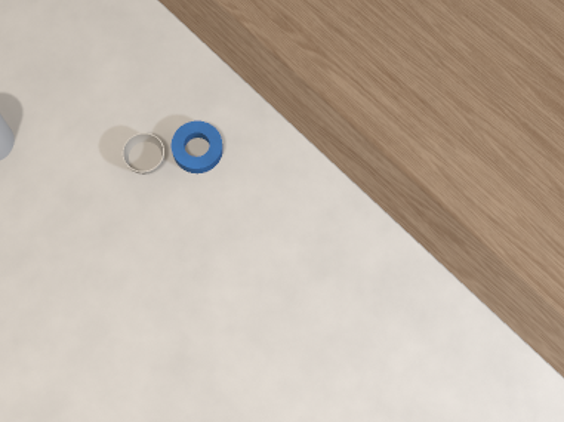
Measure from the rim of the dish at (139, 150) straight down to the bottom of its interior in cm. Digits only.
1.8
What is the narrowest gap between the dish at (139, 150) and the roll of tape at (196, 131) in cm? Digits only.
0.9
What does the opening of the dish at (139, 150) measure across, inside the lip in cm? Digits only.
4.9
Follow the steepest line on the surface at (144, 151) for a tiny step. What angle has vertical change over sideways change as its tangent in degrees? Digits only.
1
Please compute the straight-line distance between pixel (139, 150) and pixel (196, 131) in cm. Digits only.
7.6
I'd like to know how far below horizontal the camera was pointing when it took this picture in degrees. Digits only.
74
